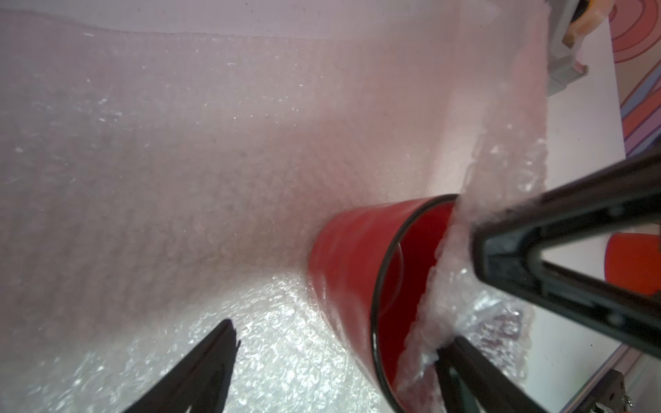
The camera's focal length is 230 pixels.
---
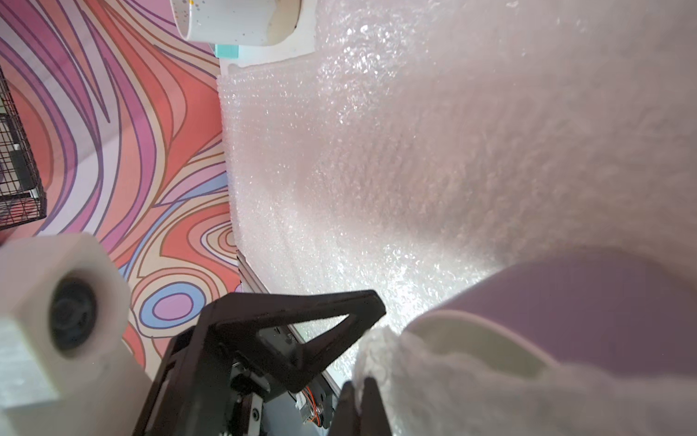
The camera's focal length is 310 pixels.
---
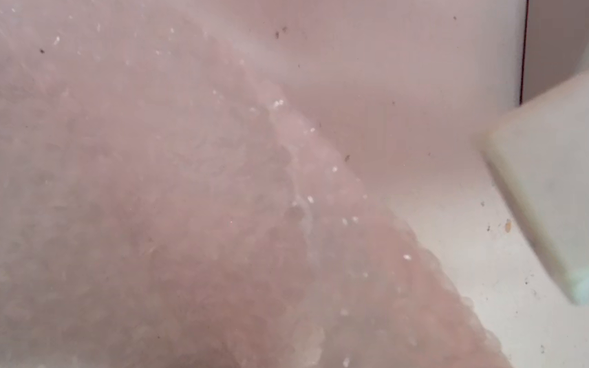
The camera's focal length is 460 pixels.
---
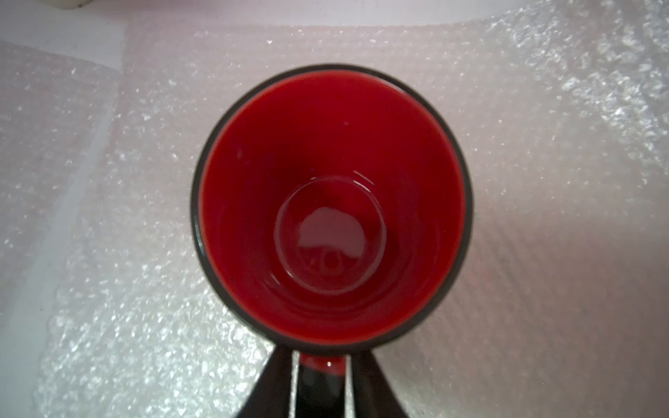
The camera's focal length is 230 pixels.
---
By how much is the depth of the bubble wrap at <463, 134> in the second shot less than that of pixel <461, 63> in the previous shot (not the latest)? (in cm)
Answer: 11.7cm
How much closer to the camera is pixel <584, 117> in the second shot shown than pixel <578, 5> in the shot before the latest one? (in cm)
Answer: 19.3cm
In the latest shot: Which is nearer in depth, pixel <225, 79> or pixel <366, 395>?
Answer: Pixel <366, 395>
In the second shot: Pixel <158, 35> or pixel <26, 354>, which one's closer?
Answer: Pixel <26, 354>
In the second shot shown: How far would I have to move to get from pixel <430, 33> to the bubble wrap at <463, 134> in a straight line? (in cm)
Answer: 5.7cm
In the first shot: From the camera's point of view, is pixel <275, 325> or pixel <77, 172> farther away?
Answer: Pixel <275, 325>
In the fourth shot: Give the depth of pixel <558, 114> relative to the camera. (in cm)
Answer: 17.0cm
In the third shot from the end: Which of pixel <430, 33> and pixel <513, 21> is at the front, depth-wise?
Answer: Pixel <513, 21>
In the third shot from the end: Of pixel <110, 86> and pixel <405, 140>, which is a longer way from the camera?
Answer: Pixel <110, 86>
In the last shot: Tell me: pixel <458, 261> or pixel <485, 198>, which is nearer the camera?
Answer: Pixel <458, 261>
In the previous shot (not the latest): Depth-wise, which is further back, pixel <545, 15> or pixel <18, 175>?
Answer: Pixel <545, 15>
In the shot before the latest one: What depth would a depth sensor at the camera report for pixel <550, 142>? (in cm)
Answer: 8.8cm
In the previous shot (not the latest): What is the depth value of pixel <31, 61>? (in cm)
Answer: 13.7cm
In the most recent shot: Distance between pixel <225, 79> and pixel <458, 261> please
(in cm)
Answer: 20.1cm
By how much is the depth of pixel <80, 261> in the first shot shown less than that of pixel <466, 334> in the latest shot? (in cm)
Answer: 3.4cm
